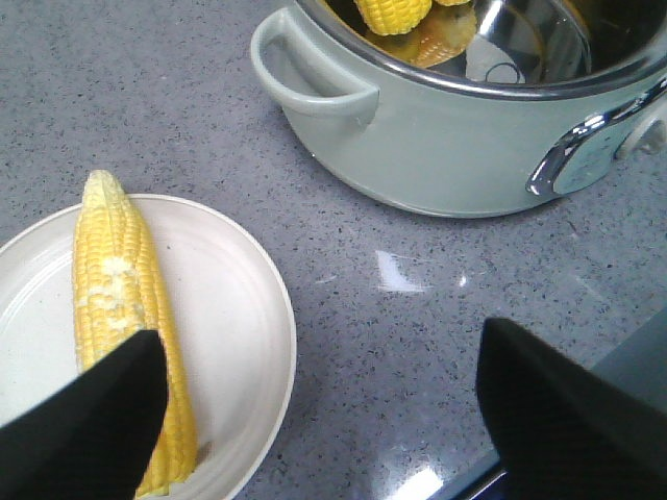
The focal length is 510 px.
Q: I'm trying to figure out which is farther from the gripper's fingertips, the white plate at (230, 301) or the pot at (501, 129). Which is it?
A: The white plate.
Q: From the camera's view, is the corn to the left of my hand? (Y/N)
A: Y.
Q: The corn is the goal: which vertical direction on screen gets the pot at (501, 129) there?
A: Down.
